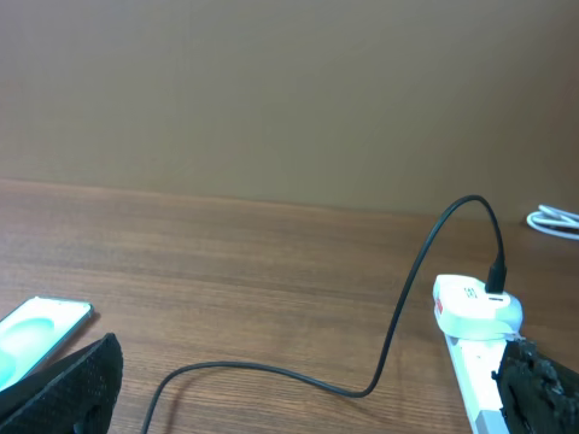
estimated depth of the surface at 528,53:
51 centimeters
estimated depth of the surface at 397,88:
55 centimeters
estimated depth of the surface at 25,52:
60 centimeters
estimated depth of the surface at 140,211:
60 centimeters
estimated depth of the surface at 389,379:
32 centimeters
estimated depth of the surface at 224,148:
62 centimeters
